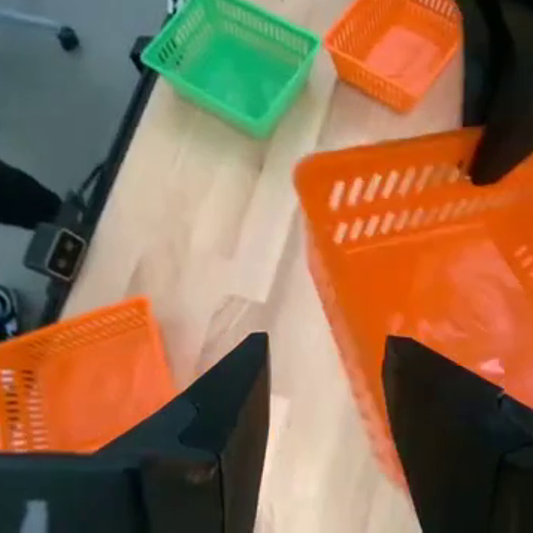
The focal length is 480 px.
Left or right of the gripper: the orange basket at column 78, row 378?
Left
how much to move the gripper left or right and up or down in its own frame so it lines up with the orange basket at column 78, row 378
8.2in to the left, then 8.1in down
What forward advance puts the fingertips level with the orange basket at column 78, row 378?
11.6in
